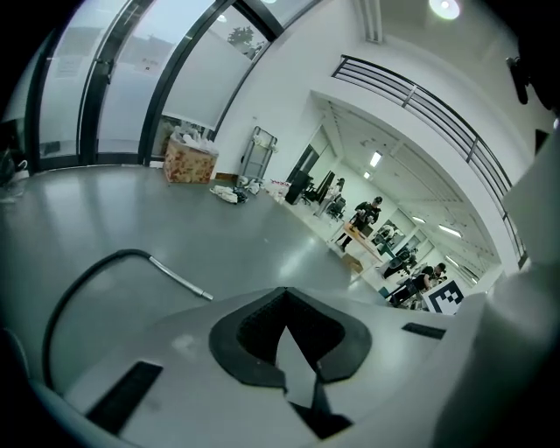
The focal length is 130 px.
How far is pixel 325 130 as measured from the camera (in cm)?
366.5

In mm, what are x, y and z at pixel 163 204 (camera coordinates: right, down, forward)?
(-1171, -197, 1031)

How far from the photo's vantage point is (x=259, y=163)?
242.1 centimetres

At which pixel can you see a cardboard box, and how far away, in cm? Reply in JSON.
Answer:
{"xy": [189, 161], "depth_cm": 135.9}

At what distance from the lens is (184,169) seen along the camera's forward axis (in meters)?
1.373

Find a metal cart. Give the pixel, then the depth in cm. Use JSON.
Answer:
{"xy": [256, 157], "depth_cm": 229.9}

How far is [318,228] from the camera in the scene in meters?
3.858

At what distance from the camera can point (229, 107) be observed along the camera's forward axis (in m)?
1.525

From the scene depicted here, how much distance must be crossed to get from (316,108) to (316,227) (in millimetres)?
3152

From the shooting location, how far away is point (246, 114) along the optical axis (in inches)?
64.25

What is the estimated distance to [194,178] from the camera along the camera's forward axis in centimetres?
157.4

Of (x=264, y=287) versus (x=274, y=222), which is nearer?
(x=264, y=287)

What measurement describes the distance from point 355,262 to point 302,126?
10.943ft

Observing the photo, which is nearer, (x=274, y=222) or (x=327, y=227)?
(x=274, y=222)

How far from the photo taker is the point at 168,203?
3.551 feet

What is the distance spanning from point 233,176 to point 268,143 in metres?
0.906

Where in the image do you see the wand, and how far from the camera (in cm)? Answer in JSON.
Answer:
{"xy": [179, 278], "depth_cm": 68.7}

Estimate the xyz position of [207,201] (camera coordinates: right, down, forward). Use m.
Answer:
(-0.930, -0.281, 1.501)

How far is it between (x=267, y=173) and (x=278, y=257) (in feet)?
7.338

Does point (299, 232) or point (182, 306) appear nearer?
point (182, 306)
